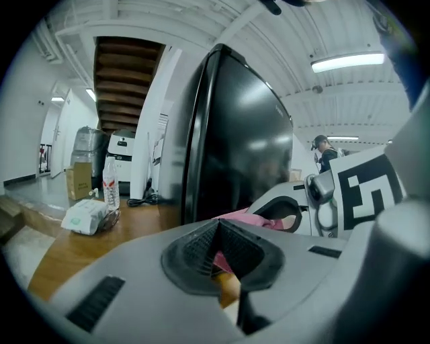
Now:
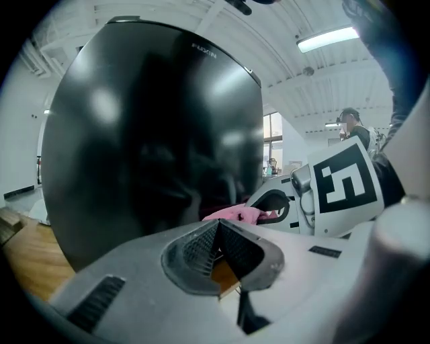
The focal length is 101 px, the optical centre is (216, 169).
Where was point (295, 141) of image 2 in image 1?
[296, 149]
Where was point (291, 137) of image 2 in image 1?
[293, 145]
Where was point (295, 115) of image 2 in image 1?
[299, 126]
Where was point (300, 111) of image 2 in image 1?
[304, 122]
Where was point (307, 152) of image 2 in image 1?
[307, 161]
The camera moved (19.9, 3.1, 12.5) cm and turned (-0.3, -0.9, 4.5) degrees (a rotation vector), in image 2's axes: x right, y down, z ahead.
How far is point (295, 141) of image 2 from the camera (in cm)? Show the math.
In image 1: (296, 149)
Lens distortion: too large to triangulate
Estimated depth ≈ 444.8 cm
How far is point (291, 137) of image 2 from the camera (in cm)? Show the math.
In image 1: (293, 145)
Lens distortion: too large to triangulate
Estimated depth ≈ 456.5 cm
